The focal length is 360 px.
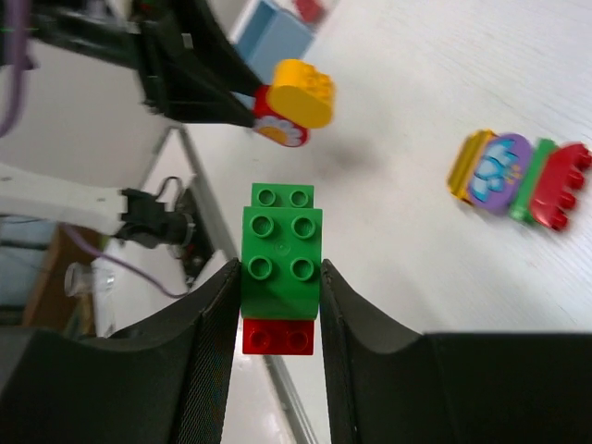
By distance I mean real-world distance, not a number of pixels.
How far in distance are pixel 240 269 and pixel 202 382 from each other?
57 millimetres

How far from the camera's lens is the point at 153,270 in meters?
0.819

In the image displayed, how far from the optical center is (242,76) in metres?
0.344

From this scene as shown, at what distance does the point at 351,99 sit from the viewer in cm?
46.4

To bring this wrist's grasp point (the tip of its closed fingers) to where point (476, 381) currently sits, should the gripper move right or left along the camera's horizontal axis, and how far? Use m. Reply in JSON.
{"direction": "right", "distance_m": 0.022}

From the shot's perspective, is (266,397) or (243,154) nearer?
(266,397)

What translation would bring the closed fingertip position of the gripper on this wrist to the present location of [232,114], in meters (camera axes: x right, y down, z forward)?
(-0.052, -0.120, 0.182)

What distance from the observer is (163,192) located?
821 mm

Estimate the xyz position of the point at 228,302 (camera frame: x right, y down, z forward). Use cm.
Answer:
(-2.2, 2.4, 11.5)

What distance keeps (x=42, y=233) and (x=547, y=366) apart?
4.381 meters

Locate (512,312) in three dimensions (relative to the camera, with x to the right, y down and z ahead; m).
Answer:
(0.176, 0.069, 0.292)

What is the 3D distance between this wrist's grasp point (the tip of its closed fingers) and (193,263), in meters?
0.560

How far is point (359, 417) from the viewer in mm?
66

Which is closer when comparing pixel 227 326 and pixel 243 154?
pixel 227 326

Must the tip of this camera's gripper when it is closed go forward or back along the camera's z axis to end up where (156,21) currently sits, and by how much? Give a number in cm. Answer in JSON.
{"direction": "forward", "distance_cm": 10.9}

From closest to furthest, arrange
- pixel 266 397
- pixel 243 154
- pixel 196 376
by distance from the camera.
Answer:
pixel 196 376
pixel 266 397
pixel 243 154

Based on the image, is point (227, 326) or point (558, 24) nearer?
point (227, 326)

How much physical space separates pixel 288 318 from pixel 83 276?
1.012 meters

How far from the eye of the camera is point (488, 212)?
31.9cm

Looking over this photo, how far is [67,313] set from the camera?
385.1cm

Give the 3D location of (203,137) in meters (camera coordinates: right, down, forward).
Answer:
(-0.193, -0.188, 0.755)

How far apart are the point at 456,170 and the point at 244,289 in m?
0.246

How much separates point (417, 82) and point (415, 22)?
0.078 metres

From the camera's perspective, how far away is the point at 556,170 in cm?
26.1

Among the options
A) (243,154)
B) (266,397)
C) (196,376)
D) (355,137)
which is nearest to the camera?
(196,376)

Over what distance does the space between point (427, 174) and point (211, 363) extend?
329 mm

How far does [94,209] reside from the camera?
0.558 meters
